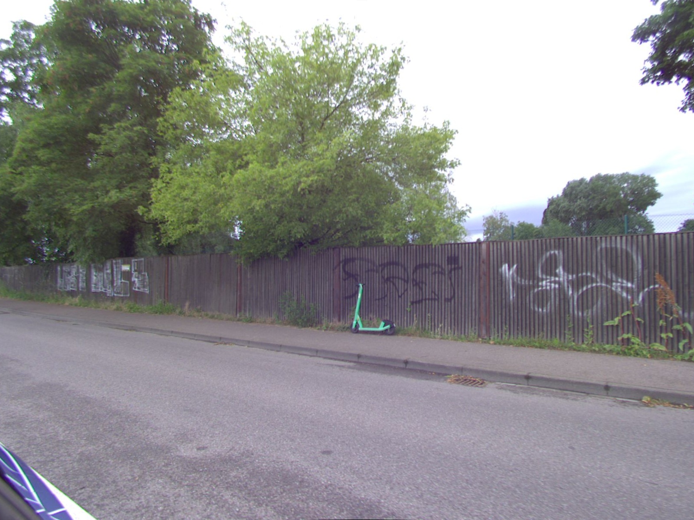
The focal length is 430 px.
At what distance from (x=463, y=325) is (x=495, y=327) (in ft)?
2.35

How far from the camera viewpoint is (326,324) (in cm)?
1111

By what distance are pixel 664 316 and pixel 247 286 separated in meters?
10.6

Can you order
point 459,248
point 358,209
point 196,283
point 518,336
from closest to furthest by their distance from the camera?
point 518,336
point 459,248
point 358,209
point 196,283

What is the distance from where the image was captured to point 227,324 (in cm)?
1281

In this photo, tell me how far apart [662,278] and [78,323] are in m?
16.2

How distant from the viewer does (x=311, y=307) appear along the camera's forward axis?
36.3ft

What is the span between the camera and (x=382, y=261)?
10.6 m

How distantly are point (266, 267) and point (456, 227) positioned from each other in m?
6.20

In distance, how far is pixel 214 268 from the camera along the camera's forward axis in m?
14.6

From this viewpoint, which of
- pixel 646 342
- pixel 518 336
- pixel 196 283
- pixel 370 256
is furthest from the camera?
pixel 196 283

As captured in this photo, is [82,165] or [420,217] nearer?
[420,217]

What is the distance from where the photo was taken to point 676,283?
277 inches

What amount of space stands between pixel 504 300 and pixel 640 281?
7.85 feet

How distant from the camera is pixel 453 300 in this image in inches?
371

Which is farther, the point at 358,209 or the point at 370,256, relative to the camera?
the point at 370,256

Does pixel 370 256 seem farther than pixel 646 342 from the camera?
Yes

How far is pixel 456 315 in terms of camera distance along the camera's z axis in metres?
9.39

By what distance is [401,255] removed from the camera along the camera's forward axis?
1028 cm

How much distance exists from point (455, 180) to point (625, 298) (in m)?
7.20

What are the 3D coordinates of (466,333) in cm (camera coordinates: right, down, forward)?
(257, 153, 919)

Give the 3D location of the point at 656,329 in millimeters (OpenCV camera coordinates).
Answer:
(5268, 1149, 7154)

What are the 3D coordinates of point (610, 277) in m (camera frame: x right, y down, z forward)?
(4.78, 0.30, 7.65)
